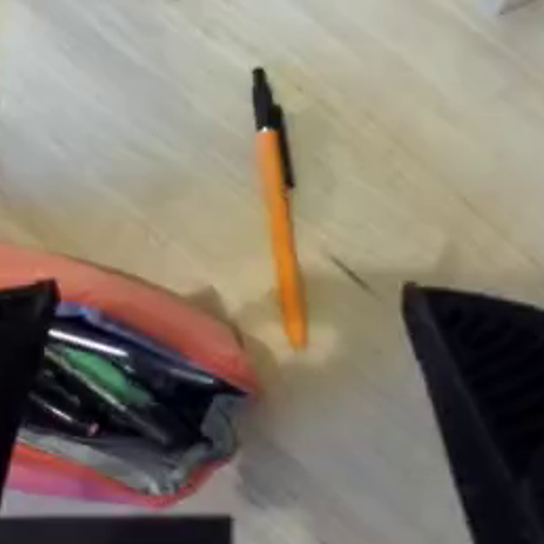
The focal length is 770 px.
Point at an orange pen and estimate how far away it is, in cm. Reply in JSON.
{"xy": [270, 129], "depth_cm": 39.5}
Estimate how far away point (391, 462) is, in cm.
38.6
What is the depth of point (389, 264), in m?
0.394
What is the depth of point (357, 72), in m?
0.403
